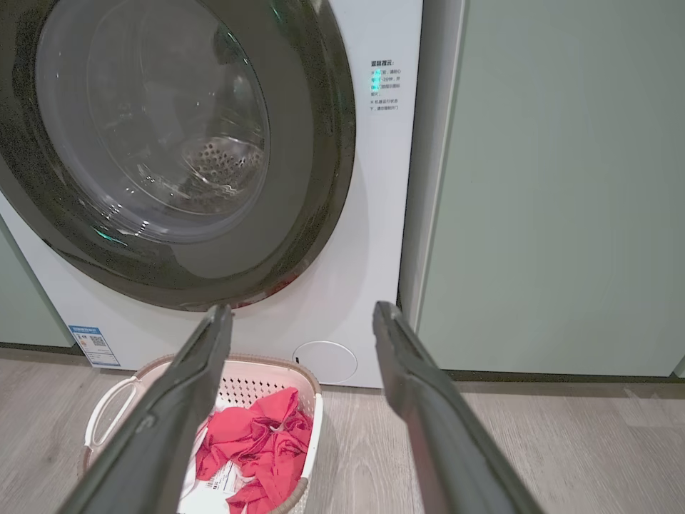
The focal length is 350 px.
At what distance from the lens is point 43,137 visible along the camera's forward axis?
1.323 feet

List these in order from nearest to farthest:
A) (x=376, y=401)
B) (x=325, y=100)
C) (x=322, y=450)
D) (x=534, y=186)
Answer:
(x=325, y=100) < (x=534, y=186) < (x=322, y=450) < (x=376, y=401)

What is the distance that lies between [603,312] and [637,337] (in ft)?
0.277

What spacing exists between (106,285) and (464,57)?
0.549 metres

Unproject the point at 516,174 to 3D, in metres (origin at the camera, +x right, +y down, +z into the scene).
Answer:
(0.198, -0.094, 0.423)

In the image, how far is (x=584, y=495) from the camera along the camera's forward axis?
1.723 ft

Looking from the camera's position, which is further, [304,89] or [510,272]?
[510,272]

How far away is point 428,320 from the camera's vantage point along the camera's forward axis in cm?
54.9

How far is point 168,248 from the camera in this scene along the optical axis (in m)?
0.467

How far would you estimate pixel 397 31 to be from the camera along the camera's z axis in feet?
1.114

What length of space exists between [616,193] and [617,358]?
0.299m

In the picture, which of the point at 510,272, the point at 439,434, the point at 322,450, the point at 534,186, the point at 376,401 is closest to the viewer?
the point at 439,434

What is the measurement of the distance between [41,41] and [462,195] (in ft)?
1.731

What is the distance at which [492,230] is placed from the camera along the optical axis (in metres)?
0.463

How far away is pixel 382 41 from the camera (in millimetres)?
344

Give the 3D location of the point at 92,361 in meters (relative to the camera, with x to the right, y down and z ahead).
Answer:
(-0.519, 0.220, 0.658)

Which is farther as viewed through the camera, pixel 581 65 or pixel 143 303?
pixel 143 303

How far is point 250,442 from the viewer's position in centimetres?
51.4

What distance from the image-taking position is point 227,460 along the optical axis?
52.0 centimetres

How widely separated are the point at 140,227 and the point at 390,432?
1.723ft

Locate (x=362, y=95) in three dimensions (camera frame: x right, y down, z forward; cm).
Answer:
(2.0, -17.0, 37.1)

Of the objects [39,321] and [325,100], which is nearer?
[325,100]

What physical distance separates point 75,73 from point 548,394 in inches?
35.27
